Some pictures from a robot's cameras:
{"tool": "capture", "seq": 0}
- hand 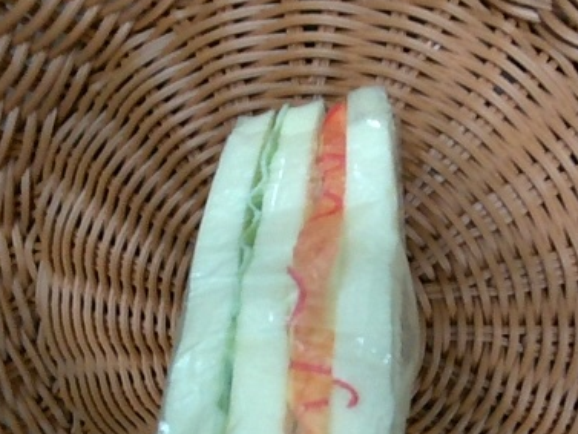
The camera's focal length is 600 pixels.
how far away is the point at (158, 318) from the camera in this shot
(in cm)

21.2 cm.

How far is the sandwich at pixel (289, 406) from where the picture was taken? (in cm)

11.7 cm.

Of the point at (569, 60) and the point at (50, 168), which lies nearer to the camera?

The point at (569, 60).

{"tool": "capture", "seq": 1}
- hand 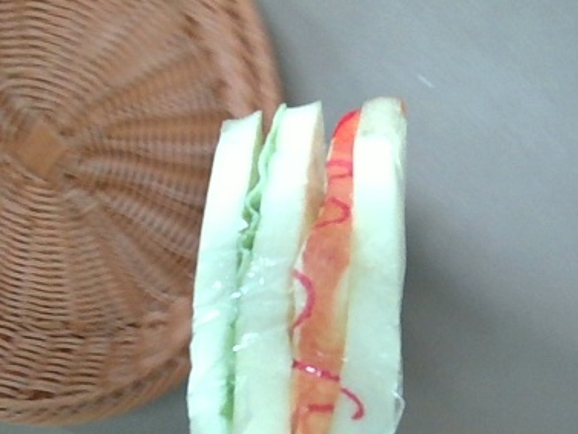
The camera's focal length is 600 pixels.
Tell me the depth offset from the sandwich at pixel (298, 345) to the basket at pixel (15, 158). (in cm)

23.0 cm.

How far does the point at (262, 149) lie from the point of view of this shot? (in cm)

17.1 cm.

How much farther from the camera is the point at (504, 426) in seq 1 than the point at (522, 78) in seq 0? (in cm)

14.5 cm.

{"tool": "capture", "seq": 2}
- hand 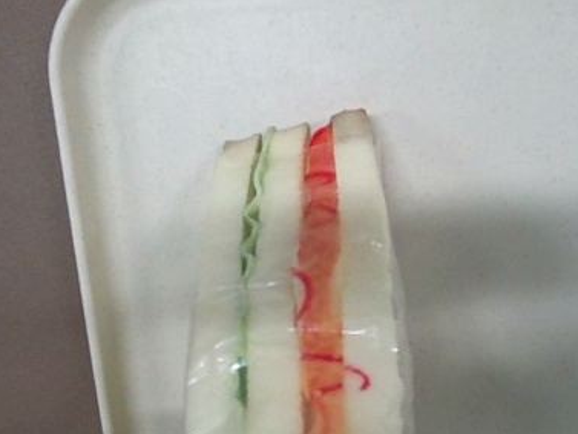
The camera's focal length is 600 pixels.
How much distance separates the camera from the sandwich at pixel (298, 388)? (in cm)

12.3 cm.

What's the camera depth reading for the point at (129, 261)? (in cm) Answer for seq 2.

19.9 cm.

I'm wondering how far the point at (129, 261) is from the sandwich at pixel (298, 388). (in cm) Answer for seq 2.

9.5 cm.

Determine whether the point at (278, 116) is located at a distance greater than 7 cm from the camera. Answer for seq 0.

Yes.

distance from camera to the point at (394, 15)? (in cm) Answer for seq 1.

31.2 cm.

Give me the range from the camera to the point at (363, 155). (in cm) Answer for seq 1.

14.9 cm.

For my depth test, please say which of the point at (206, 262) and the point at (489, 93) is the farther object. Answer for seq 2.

The point at (489, 93).

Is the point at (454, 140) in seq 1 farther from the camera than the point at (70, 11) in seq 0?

Yes.

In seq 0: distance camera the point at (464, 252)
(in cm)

18.2 cm.

